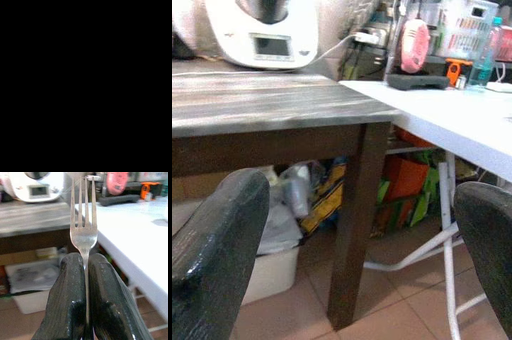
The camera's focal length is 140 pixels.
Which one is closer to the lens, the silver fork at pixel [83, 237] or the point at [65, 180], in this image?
silver fork at pixel [83, 237]
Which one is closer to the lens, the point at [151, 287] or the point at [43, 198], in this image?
point at [151, 287]
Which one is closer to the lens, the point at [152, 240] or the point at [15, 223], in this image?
point at [152, 240]
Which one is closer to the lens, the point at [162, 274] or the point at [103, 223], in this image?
point at [162, 274]
